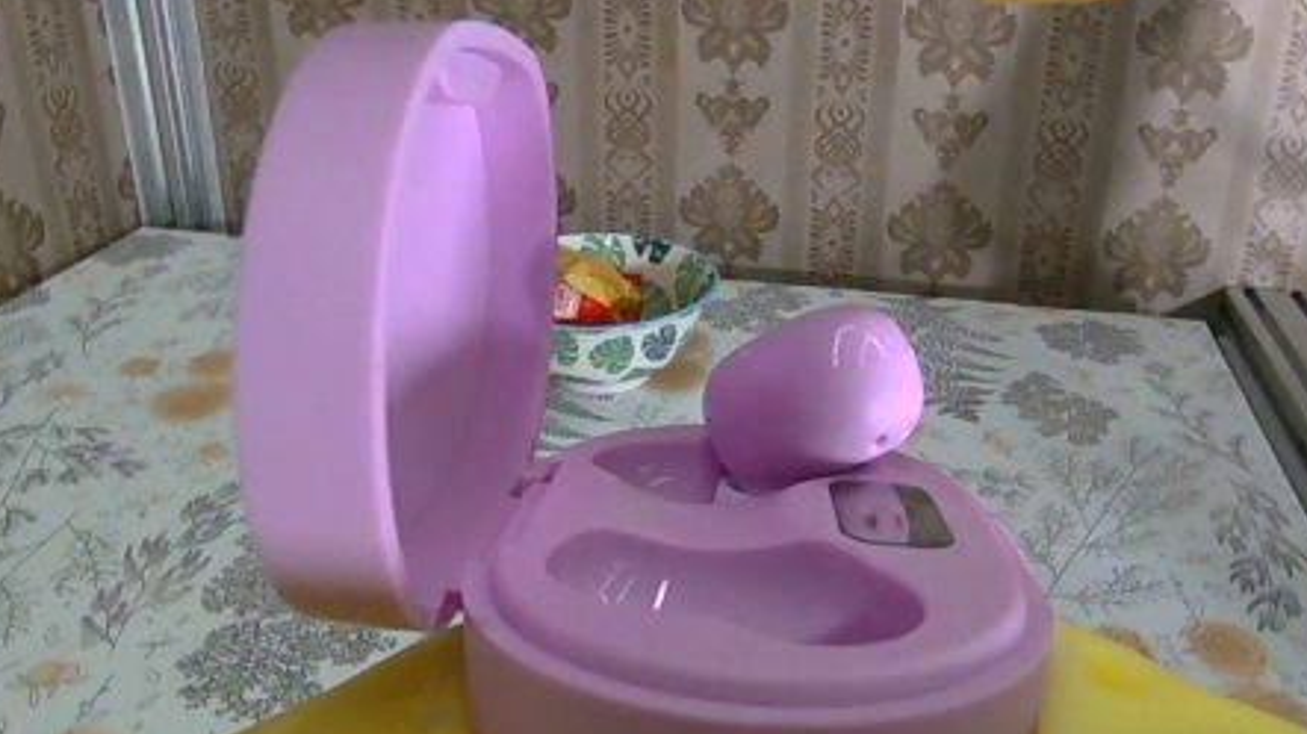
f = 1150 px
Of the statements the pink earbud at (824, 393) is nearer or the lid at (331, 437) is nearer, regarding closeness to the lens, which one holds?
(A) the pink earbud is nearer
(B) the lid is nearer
B

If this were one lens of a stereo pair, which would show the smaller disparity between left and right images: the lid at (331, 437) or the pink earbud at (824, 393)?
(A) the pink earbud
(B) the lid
A

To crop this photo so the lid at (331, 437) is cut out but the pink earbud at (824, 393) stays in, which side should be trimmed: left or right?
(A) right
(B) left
B

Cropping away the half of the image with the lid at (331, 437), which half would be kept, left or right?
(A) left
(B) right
B

